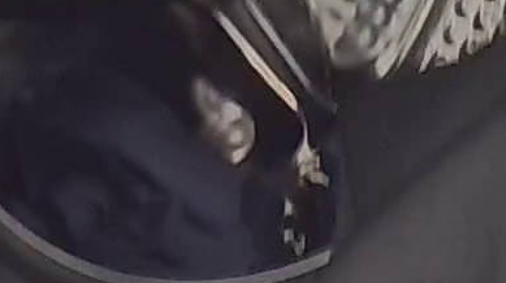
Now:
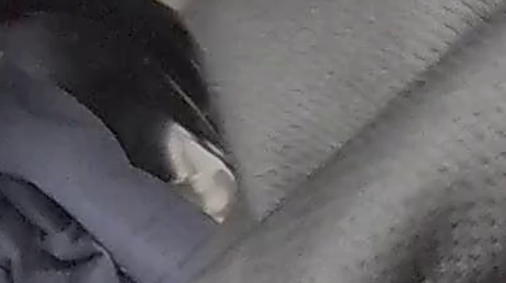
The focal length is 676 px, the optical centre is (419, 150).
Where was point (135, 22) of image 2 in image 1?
[176, 14]
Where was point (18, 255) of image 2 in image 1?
[109, 201]
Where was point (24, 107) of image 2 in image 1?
[109, 99]
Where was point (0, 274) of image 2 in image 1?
[95, 213]
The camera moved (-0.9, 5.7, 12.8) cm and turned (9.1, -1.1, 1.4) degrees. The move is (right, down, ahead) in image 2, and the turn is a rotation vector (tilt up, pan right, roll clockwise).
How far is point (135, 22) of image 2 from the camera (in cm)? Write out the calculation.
Match in image 1: (176, 14)
Lens distortion: too large to triangulate
Depth ≈ 38.4 cm
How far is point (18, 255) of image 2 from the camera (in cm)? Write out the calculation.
Match in image 1: (109, 201)
Lens distortion: too large to triangulate
Depth ≈ 27.6 cm
